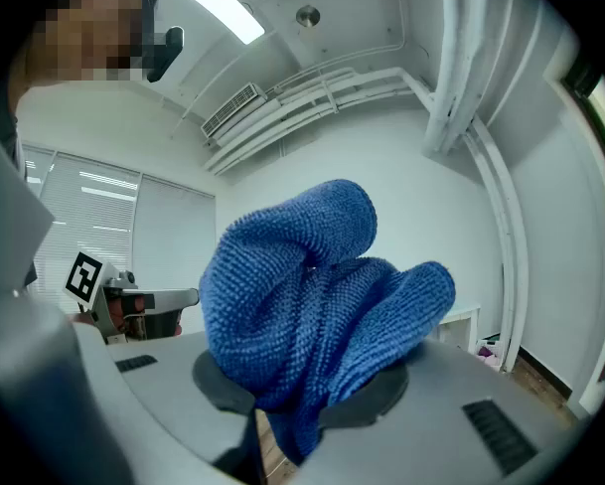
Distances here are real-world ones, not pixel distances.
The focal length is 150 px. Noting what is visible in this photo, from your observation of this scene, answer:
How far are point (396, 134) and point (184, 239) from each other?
271.7 cm

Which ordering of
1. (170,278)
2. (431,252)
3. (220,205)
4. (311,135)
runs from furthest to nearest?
(220,205) > (311,135) > (170,278) > (431,252)

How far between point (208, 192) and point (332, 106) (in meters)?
1.96

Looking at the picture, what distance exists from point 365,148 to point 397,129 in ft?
1.46

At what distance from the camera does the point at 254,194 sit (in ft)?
6.76

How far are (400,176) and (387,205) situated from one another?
32.8 cm

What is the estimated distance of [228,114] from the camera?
1.27m

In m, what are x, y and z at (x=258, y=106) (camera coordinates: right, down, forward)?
(-0.484, -1.505, 1.285)

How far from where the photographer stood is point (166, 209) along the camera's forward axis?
138.6cm

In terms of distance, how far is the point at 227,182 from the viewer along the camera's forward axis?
7.479 ft

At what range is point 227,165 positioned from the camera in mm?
1929

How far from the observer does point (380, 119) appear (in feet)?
4.30

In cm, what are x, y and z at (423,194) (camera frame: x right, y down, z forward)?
(113.5, -44.5, 114.8)

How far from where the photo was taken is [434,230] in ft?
3.60

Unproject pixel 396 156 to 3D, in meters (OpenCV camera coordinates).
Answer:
(0.962, -0.868, 1.254)

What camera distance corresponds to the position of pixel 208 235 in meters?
1.86

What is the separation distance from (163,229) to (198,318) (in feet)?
3.73

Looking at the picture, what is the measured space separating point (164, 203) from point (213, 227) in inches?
28.44

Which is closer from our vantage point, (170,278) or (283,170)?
(170,278)

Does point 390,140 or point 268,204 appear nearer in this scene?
point 390,140

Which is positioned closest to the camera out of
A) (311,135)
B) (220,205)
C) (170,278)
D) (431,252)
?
(431,252)

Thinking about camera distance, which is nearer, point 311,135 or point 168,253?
point 168,253

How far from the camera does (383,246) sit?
1.30 m
